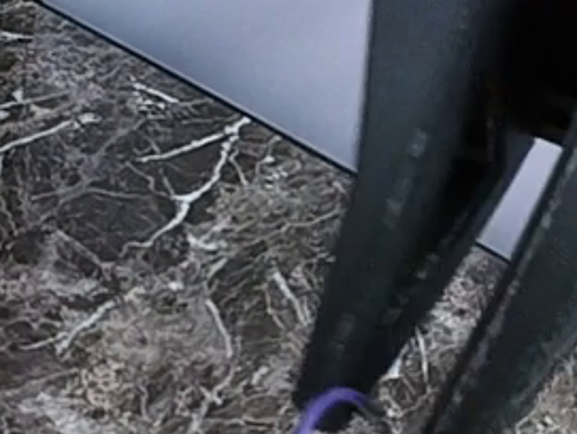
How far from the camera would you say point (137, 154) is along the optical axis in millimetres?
495

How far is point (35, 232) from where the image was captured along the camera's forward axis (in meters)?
0.407

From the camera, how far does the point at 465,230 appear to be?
11.6cm

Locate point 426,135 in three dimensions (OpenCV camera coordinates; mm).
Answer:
(19, -11, 100)

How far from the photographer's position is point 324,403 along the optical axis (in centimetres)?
10.0

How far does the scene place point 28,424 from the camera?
31.3cm

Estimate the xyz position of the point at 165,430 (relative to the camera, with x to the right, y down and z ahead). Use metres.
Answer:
(-0.058, 0.102, 0.335)

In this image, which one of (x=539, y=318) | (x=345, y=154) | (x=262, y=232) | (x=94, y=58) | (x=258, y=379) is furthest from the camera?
(x=345, y=154)

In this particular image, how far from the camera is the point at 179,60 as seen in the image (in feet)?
2.217

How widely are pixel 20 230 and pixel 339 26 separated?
0.315m

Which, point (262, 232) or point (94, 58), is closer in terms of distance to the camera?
point (262, 232)

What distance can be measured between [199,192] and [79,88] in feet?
0.451

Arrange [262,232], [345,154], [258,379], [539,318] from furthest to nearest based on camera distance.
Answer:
1. [345,154]
2. [262,232]
3. [258,379]
4. [539,318]

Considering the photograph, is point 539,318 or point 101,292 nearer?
point 539,318

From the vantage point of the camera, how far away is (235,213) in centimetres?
47.7

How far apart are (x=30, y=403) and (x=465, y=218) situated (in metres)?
0.270

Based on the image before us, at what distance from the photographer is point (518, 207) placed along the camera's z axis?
56.8cm

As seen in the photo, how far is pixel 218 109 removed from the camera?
1.875ft

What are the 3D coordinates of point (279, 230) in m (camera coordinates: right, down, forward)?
(-0.006, 0.009, 0.479)

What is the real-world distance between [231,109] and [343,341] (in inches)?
19.38

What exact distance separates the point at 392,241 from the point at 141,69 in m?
0.518

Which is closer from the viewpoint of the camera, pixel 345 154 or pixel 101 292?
pixel 101 292

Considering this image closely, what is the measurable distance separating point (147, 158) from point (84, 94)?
3.32 inches
